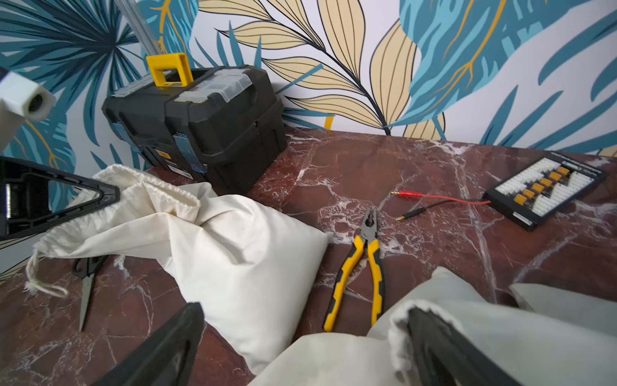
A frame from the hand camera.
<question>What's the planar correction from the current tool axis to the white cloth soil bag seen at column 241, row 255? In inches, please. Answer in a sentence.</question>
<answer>To line the gripper up with the white cloth soil bag seen at column 241, row 255 in its own frame, it should move 2.9 inches to the left and 3.4 inches down.</answer>
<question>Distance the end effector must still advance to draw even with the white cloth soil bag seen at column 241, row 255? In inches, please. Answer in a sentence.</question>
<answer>Depth-wise, along the approach, the white cloth soil bag seen at column 241, row 255 lies in front of the fingers by 5.1 inches.</answer>
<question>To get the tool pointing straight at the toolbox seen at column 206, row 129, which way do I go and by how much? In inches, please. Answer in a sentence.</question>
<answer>Centering the claw on the toolbox seen at column 206, row 129 means moving it 6.3 inches to the left and 0.5 inches up.</answer>
